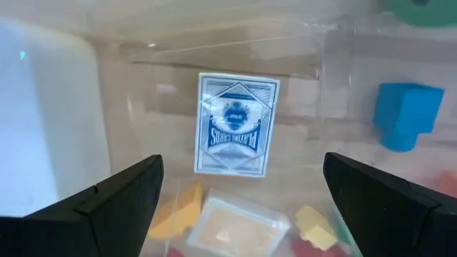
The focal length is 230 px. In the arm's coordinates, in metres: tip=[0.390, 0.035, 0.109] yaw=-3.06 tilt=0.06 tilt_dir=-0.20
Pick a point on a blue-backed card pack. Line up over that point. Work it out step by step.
Blue-backed card pack: at (237, 123)
Spot straight below the gripper: (246, 112)
Offset right in the image ≈ -0.008 m
Offset up in the image ≈ -0.009 m
Image right, in the arm's axes = (cos(yaw), sin(yaw)) = (cos(-3.06), sin(-3.06)) = (-0.997, -0.082)
Image up, in the arm's axes = (-sin(yaw), cos(yaw)) = (0.082, -0.997)
Move = offset right × image right + offset up × image up = -0.008 × (-0.997, -0.082) + (-0.009) × (0.082, -0.997) = (0.007, 0.010) m
New position = tip + move = (0.390, 0.035) + (0.007, 0.010) = (0.397, 0.045) m
Distance to move = √(0.007² + 0.010²) = 0.012 m
Lined up to begin with (within 0.02 m)? 0.012 < 0.02, so yes
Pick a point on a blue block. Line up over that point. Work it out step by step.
Blue block: at (403, 114)
Spot straight below the gripper: (246, 112)
Offset right in the image ≈ 0.128 m
Offset up in the image ≈ 0.002 m
Image right, in the arm's axes = (cos(yaw), sin(yaw)) = (cos(-3.06), sin(-3.06)) = (-0.997, -0.082)
Image up, in the arm's axes = (-sin(yaw), cos(yaw)) = (0.082, -0.997)
Move = offset right × image right + offset up × image up = 0.128 × (-0.997, -0.082) + 0.002 × (0.082, -0.997) = (-0.127, -0.012) m
New position = tip + move = (0.390, 0.035) + (-0.127, -0.012) = (0.263, 0.023) m
Distance to move = √((-0.127)² + (-0.012)²) = 0.128 m
Lined up to begin with (within 0.02 m)? 0.128 ≥ 0.02, so no
